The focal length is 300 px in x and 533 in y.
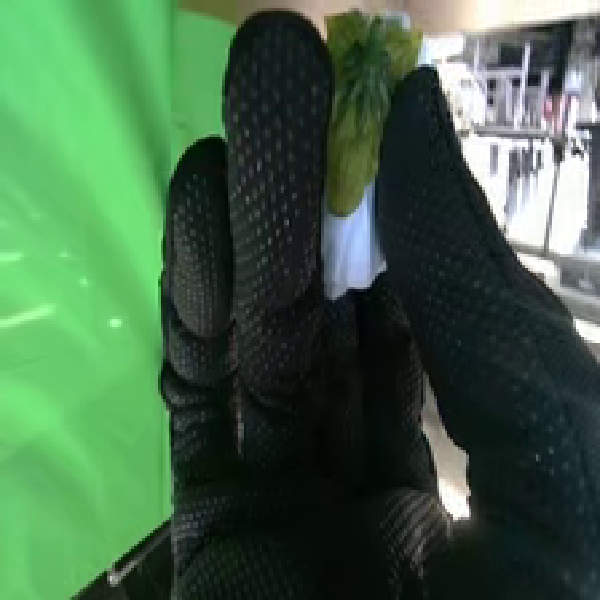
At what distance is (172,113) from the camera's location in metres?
1.05

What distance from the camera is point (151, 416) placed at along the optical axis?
3.826ft

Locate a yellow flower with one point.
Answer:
(352, 162)

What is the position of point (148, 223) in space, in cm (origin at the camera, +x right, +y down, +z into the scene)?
(-53.5, -14.5, 104.4)

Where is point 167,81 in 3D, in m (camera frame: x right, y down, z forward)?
(-0.460, -0.414, 1.022)

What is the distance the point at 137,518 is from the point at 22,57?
0.94 metres

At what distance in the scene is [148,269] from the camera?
106.9cm

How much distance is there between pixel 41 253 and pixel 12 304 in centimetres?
10.2

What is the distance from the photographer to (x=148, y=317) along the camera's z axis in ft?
3.60

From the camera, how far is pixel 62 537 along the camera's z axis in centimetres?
100.2

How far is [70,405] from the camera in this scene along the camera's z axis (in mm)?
964

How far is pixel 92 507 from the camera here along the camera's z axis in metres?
1.06

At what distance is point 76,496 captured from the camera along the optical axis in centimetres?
101.4

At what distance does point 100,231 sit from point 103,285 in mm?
100

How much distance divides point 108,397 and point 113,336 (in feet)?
0.42
